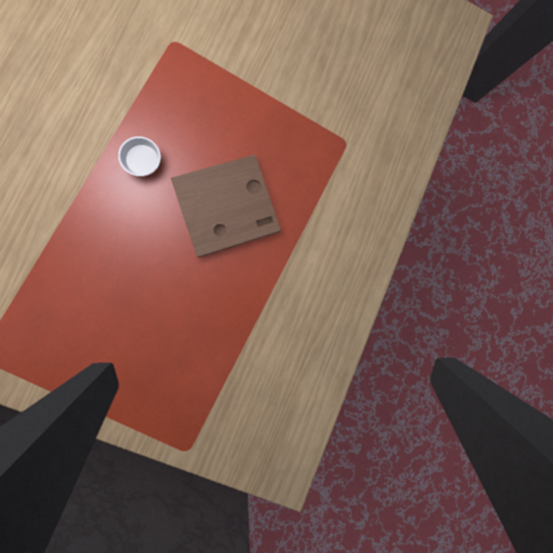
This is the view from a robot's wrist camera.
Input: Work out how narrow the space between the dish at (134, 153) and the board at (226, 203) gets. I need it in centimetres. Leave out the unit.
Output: 2
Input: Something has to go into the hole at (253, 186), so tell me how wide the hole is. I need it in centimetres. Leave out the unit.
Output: 2
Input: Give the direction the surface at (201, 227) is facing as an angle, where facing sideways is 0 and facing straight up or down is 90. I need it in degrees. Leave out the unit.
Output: 90
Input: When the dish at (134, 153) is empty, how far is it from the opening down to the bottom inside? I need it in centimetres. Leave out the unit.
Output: 1
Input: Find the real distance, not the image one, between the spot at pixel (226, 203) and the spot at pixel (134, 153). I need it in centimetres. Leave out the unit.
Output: 13
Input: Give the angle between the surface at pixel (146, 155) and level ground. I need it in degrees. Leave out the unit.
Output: 0
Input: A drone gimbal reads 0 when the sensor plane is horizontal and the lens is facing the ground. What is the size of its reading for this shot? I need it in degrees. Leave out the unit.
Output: 8
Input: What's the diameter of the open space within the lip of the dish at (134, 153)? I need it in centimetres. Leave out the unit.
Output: 5
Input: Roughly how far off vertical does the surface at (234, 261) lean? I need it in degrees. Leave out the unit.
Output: 90
